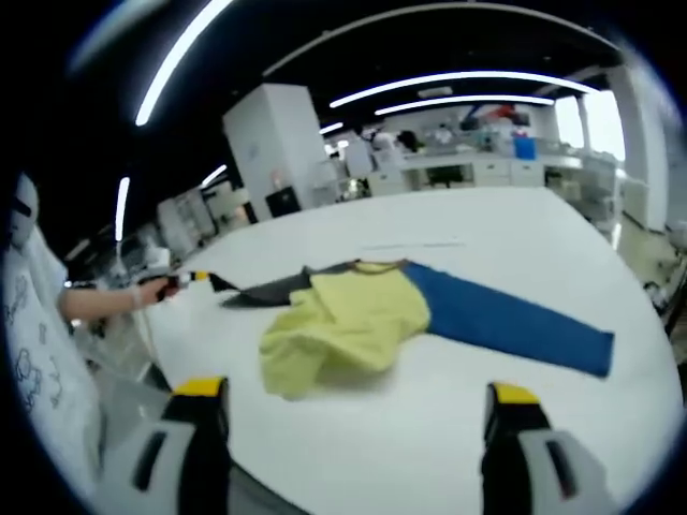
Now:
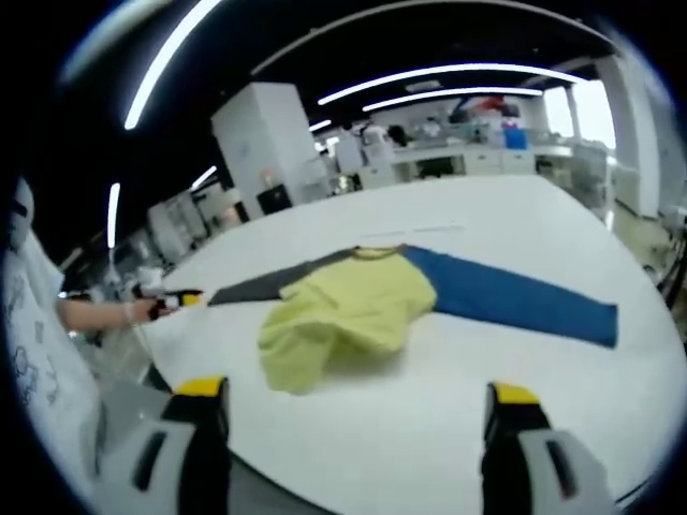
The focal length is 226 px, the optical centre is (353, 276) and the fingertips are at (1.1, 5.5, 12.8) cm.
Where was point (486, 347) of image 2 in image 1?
[475, 371]
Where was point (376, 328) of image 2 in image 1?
[365, 347]
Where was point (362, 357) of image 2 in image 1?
[352, 373]
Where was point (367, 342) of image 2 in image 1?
[355, 360]
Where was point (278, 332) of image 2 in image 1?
[276, 340]
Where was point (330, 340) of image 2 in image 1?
[320, 355]
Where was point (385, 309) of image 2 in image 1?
[379, 327]
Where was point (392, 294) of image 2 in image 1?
[387, 312]
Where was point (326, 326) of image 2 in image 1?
[317, 342]
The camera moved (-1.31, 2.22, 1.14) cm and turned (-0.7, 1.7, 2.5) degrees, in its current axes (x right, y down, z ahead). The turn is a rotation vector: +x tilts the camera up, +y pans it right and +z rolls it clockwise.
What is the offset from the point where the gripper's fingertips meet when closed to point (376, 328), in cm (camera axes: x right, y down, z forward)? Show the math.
Match in image 1: (365, 347)
Lens distortion: too large to triangulate
Depth ~ 26.1 cm
Right of the camera ~ 2.8 cm
Down from the camera ~ 6.2 cm
From the fingertips = (right, down, depth) - fingertips = (2.8, 6.2, 26.1) - (1.1, 5.5, 12.8) = (1.7, 0.7, 13.3) cm
If I closed now, would that point be between the fingertips? no
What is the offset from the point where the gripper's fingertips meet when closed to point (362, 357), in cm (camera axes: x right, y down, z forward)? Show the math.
Match in image 1: (352, 373)
Lens distortion: too large to triangulate
Depth ~ 28.1 cm
Right of the camera ~ 1.2 cm
Down from the camera ~ 10.7 cm
From the fingertips = (right, down, depth) - fingertips = (1.2, 10.7, 28.1) - (1.1, 5.5, 12.8) = (0.1, 5.2, 15.3) cm
If I closed now, would that point be between the fingertips? no
